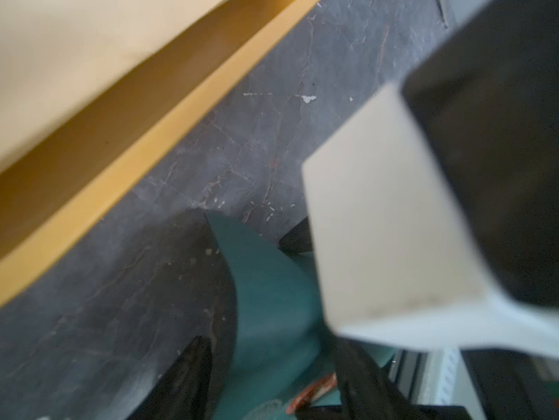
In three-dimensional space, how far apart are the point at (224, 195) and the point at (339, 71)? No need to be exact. They're about 154 millimetres apart.
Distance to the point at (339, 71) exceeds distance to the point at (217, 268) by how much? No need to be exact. It's 79 millimetres farther away.
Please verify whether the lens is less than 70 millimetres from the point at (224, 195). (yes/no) No
